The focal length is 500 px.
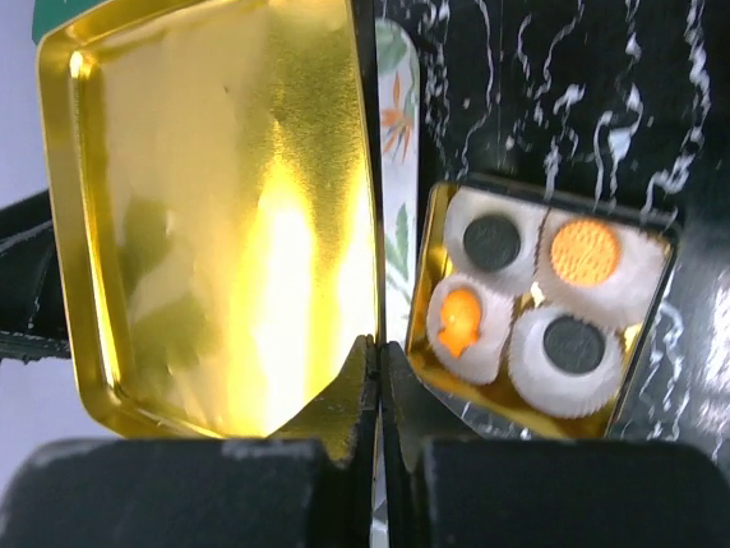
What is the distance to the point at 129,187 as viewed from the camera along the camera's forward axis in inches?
8.53

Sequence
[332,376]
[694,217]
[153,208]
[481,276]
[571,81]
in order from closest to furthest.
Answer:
[332,376], [153,208], [694,217], [571,81], [481,276]

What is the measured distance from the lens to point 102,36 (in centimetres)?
20.9

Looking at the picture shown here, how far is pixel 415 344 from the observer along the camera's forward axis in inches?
17.86

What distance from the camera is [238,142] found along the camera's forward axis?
18.0cm

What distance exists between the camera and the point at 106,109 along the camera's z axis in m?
0.21

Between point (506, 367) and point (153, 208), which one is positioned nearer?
point (153, 208)

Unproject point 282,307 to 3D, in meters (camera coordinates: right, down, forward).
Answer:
(-0.029, 0.012, 0.180)

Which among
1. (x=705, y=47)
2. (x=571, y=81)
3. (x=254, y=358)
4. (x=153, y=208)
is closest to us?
(x=254, y=358)

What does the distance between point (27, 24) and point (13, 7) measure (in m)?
0.02

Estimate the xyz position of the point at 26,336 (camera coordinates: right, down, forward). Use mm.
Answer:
(-171, 32, 256)

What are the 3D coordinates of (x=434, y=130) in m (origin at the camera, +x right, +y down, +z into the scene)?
(0.059, -0.121, 0.421)

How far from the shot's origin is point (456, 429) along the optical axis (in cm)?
7.8

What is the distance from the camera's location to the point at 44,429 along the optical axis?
75.4cm

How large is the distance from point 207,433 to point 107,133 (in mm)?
134

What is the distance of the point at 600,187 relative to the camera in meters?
0.35

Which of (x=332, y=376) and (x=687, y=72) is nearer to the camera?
(x=332, y=376)

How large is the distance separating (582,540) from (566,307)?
36.5 centimetres

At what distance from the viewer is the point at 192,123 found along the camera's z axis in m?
0.19

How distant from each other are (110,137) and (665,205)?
0.33 metres

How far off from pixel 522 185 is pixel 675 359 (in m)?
0.17

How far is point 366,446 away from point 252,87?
0.456 feet

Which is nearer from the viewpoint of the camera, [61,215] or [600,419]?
[61,215]
